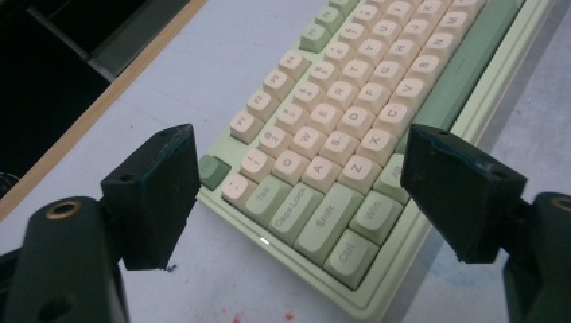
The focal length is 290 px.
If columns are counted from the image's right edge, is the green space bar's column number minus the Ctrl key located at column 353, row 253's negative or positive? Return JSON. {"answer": "negative"}
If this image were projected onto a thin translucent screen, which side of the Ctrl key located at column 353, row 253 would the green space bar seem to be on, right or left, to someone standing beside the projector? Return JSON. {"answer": "right"}
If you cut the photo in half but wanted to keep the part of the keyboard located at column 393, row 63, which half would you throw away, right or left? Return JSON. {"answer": "left"}
